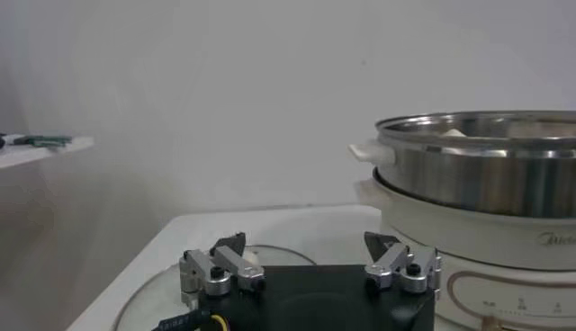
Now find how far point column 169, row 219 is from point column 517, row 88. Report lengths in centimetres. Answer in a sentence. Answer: I'd say 87.1cm.
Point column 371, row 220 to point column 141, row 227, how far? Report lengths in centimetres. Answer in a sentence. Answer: The distance is about 55.5cm.
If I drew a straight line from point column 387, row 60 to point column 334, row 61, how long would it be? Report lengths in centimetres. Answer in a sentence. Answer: The distance is about 11.5cm.
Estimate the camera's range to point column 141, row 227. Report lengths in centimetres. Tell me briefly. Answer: Close to 73.5cm.
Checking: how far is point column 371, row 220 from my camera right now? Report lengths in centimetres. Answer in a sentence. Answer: Its depth is about 61.8cm.
